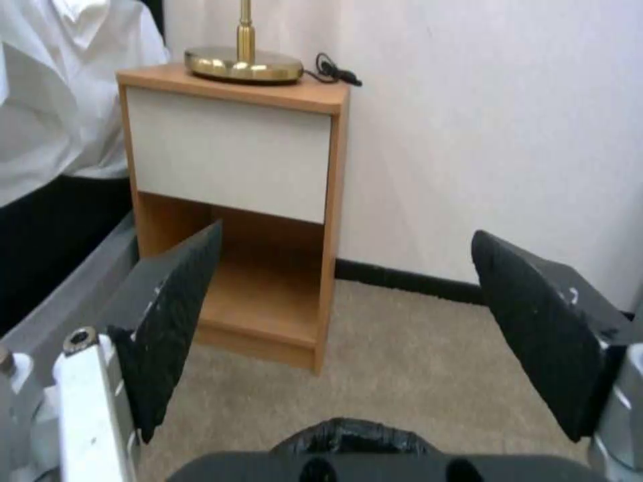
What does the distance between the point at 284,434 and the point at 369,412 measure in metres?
0.18

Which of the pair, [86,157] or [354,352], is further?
[354,352]

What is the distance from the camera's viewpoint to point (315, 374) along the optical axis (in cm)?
72.4

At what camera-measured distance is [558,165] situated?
81.8cm

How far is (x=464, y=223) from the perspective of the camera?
903 millimetres

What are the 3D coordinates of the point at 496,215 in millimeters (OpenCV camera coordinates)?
(474, -53, 881)

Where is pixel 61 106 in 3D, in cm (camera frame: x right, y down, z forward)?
(-33.9, -13.2, 42.1)

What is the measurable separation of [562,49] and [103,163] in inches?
39.59

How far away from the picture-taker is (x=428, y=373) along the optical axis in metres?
0.76

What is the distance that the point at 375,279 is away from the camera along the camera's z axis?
99.0cm

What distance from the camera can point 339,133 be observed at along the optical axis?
577 millimetres

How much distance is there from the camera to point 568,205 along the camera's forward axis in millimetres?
844

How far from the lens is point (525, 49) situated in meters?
0.75

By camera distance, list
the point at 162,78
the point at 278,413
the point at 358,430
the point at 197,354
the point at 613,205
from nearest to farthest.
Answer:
the point at 358,430 < the point at 162,78 < the point at 278,413 < the point at 197,354 < the point at 613,205

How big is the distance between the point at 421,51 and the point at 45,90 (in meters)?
0.73

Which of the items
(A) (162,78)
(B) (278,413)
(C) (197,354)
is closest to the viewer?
(A) (162,78)

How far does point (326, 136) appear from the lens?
1.797 feet

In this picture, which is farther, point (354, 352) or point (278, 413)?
point (354, 352)

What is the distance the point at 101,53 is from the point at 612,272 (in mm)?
1291

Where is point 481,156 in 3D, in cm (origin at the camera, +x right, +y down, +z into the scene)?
(41.4, -16.4, 84.1)

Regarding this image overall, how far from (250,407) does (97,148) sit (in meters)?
0.47

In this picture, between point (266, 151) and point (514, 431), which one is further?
point (514, 431)

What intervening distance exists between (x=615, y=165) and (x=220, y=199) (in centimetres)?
93.6
